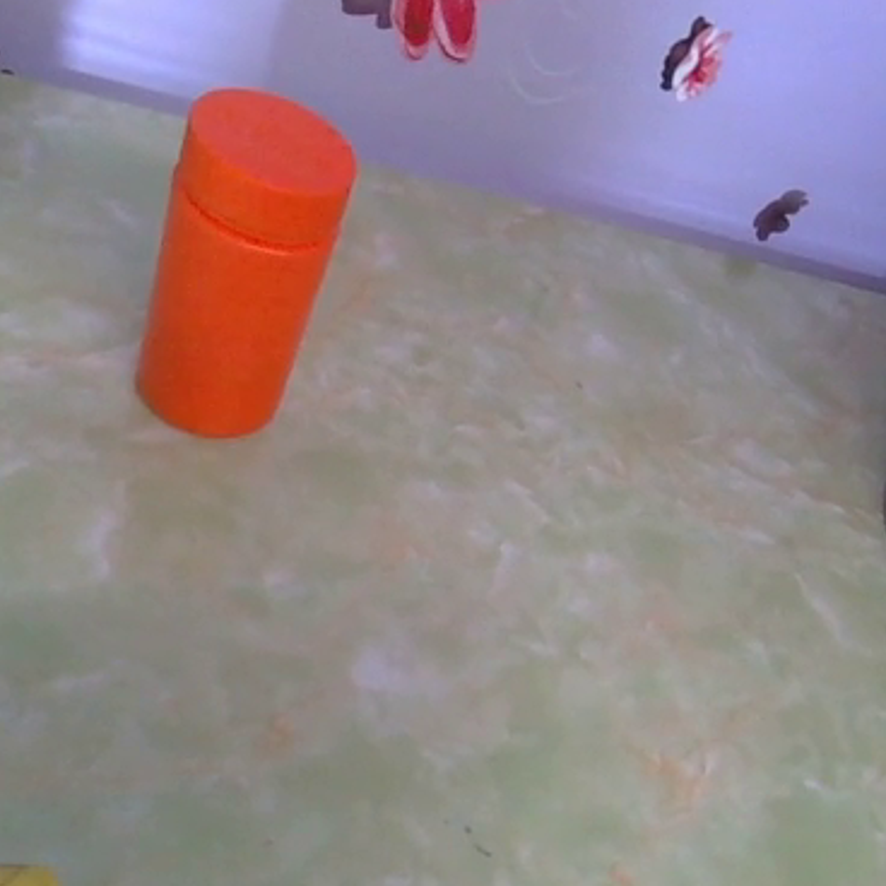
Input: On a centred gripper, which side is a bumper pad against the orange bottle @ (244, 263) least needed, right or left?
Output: right
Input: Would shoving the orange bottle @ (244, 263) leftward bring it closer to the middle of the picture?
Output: no
